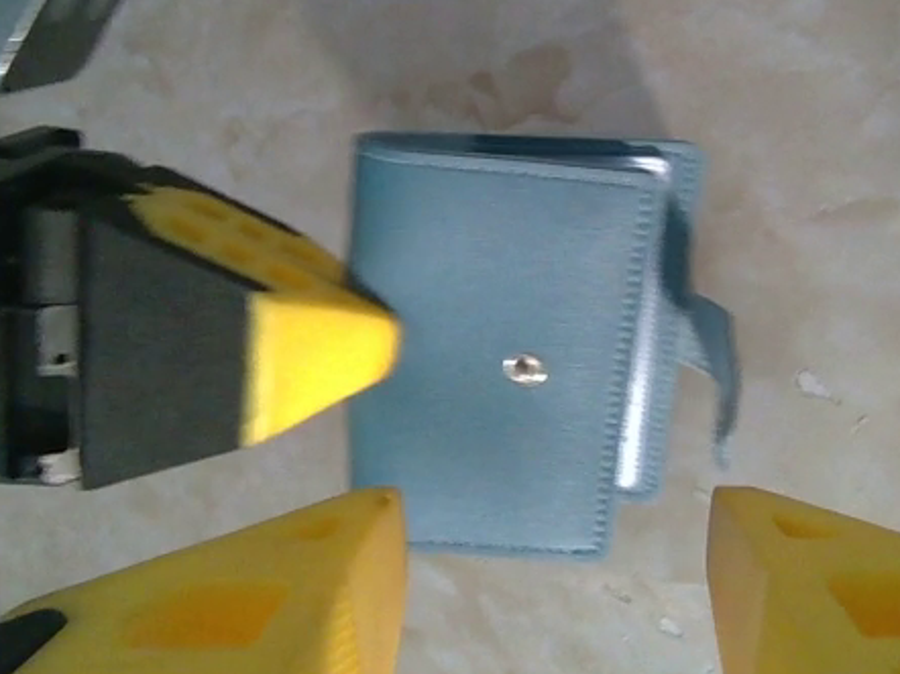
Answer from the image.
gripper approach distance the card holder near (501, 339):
88 millimetres
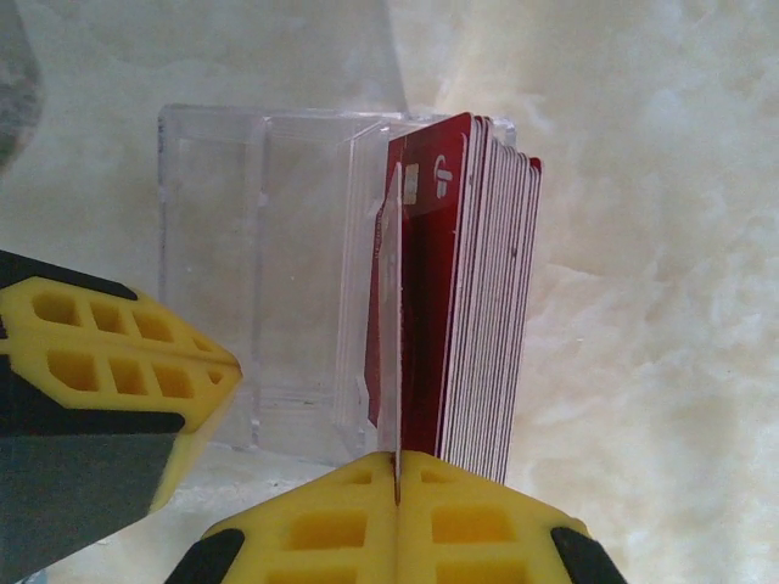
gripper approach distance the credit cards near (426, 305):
37 millimetres
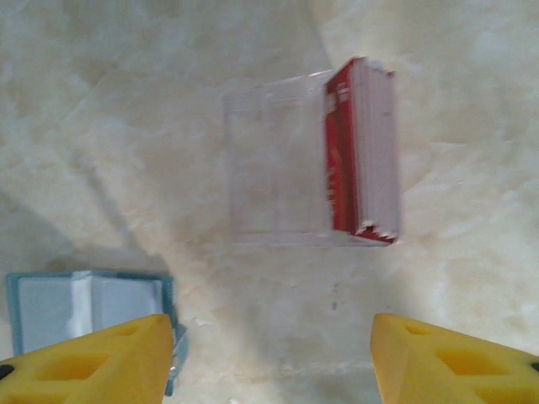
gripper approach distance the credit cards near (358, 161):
91 millimetres
